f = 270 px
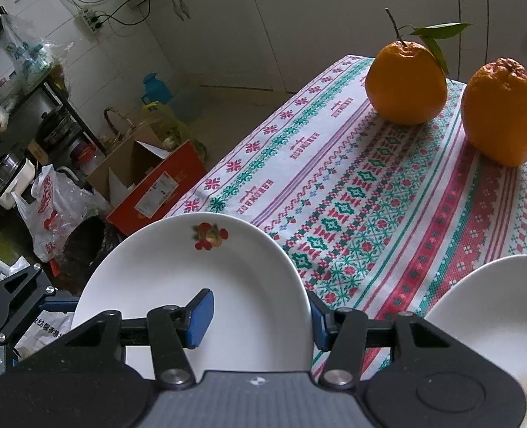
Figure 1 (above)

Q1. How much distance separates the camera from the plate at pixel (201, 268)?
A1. 6.8 inches

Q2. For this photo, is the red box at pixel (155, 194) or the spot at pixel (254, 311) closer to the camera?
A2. The spot at pixel (254, 311)

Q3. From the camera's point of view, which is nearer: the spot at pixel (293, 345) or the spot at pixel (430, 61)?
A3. The spot at pixel (293, 345)

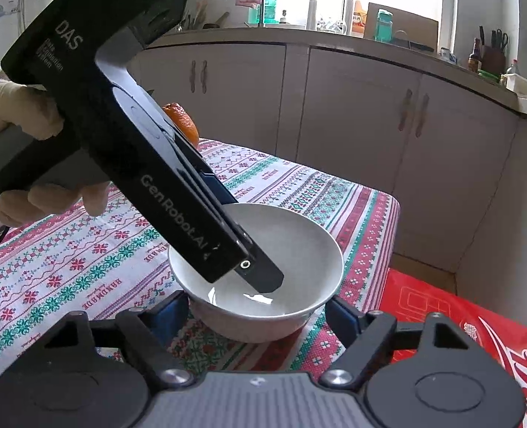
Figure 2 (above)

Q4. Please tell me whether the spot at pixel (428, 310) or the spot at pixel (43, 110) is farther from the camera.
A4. The spot at pixel (428, 310)

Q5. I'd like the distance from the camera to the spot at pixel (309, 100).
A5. 35.4 inches

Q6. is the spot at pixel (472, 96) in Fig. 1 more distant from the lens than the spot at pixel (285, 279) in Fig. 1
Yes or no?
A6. Yes

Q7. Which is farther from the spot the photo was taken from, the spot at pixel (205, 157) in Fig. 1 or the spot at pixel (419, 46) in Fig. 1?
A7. The spot at pixel (205, 157) in Fig. 1

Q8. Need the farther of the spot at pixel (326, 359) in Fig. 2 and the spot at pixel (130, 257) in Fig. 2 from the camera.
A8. The spot at pixel (130, 257) in Fig. 2

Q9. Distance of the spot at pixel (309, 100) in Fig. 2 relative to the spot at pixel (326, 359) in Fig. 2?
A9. 35.3 inches

